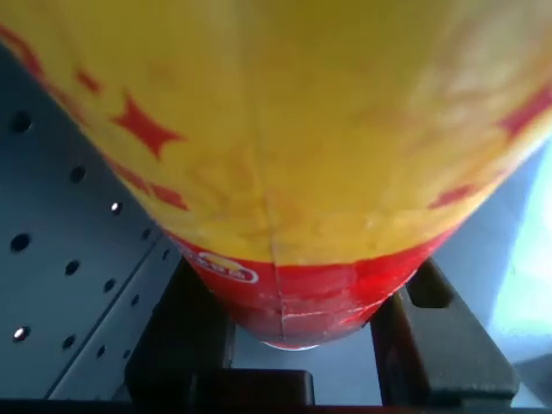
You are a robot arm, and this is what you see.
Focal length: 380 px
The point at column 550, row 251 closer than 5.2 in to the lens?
no
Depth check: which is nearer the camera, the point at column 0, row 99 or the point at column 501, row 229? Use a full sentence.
Comparing the point at column 0, row 99 with the point at column 501, row 229, the nearer to the camera is the point at column 0, row 99.
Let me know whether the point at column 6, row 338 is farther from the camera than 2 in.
yes
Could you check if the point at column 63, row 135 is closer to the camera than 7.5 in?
yes
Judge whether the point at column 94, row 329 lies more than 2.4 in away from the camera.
yes
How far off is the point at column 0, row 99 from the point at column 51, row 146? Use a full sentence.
distance from the point at column 51, row 146 to the point at column 0, row 99 is roughly 0.7 in
